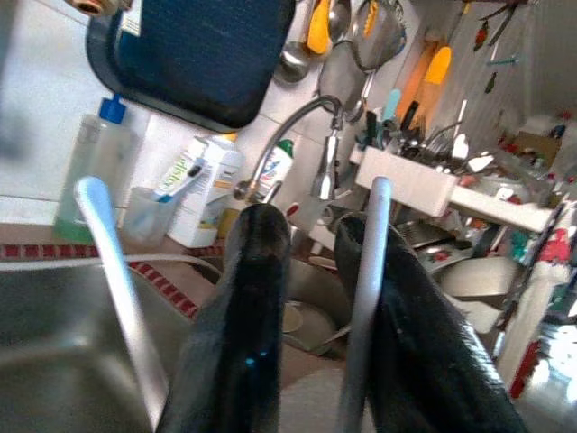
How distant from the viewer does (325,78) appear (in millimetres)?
797

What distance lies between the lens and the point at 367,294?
0.214 feet

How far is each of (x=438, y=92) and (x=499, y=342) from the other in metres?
0.690

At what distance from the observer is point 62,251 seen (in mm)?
463

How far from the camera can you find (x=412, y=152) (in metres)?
0.800

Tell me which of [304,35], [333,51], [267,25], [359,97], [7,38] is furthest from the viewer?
[359,97]

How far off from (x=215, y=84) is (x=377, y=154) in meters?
0.409

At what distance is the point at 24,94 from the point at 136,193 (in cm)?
19.1

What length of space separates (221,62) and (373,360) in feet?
1.828

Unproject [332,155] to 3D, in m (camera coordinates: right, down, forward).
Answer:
(0.074, -0.109, 0.639)

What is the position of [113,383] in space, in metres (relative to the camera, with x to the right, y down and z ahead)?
(-0.232, 0.218, 0.470)

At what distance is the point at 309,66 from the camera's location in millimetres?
710

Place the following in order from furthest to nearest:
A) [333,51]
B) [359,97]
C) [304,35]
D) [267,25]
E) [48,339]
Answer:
1. [359,97]
2. [333,51]
3. [304,35]
4. [267,25]
5. [48,339]

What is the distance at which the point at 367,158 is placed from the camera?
0.827 meters

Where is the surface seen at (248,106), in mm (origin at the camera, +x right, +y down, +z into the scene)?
(-70, -186, 605)

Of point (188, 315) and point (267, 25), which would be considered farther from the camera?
point (267, 25)

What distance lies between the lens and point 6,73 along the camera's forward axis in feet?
1.340

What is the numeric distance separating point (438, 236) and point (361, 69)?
1.438ft

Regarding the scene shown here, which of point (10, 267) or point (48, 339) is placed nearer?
point (10, 267)

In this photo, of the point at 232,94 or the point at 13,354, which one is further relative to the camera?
the point at 232,94

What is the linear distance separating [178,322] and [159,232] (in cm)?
17.5

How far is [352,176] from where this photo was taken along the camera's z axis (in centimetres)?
96.4

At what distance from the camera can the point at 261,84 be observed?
60.3cm
